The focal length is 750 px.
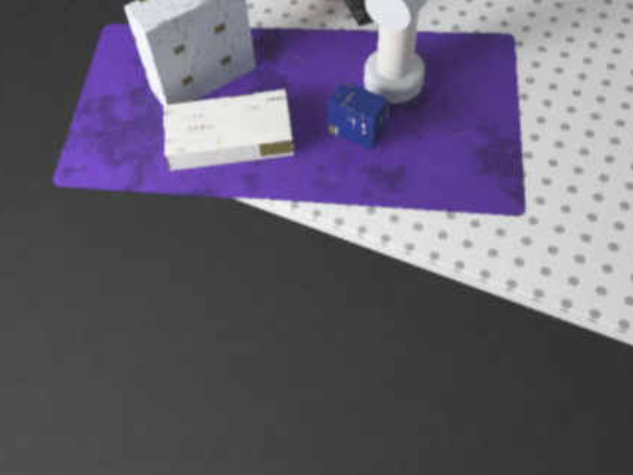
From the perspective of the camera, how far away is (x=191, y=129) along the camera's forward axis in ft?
3.414

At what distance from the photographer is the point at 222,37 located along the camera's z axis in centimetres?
104.4

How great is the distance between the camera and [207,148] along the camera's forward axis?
1024 millimetres

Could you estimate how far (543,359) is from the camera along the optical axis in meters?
1.798

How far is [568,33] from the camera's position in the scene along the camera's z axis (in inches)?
45.42

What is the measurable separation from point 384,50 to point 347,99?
0.292ft

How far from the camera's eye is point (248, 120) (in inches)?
41.14

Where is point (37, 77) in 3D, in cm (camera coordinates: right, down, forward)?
(-88.5, -50.9, 226.4)

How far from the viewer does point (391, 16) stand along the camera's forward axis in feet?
3.137

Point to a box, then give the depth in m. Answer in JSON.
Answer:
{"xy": [357, 114], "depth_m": 1.006}

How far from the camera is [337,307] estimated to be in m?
1.867

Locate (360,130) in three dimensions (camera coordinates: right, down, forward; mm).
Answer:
(60, -149, 1034)

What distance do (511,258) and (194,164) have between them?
1.448ft
